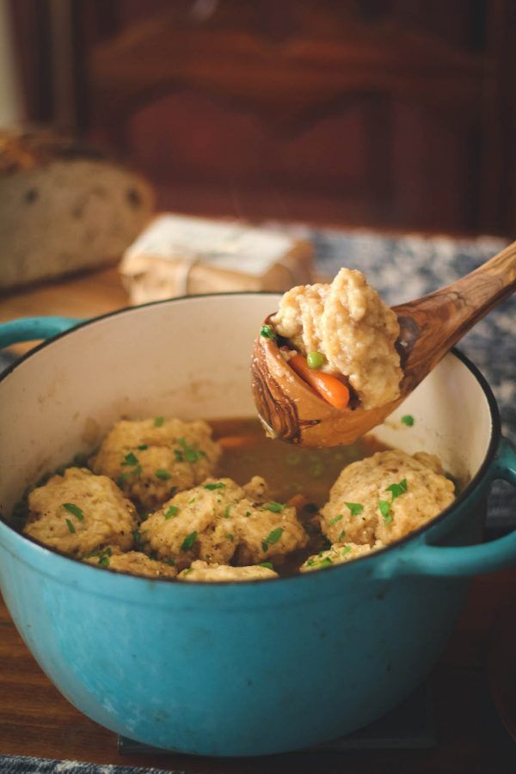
Q: From where this photo was taken, how far away is the herb flecked dumpling located at (x=223, y=525)? A rough figure will do.
A: About 58 centimeters from the camera.
Q: Judging from the image, how far is the carrot slice located at (x=322, y=383) from the herb flecked dumpling located at (x=223, y=525)? A rough figure will do.
A: roughly 7 centimeters
Q: Is it more than 100 centimeters from the camera to the dumpling on spoon located at (x=341, y=340)?
A: No.
Q: Tell me the distance between the camera and the carrot slice located at (x=322, y=383). A rough figure will do.
A: Its depth is about 57 centimeters.
Q: Depth estimate for the spot at (x=135, y=465), please. A rough figure will do.
A: Roughly 64 centimeters from the viewpoint.
Q: How far off is the dumpling on spoon located at (x=341, y=340) from the spot at (x=414, y=512)? A rough figure will do.
A: approx 8 centimeters
Q: Depth estimate for the spot at (x=382, y=380), please. A rough figure will do.
A: About 57 centimeters.
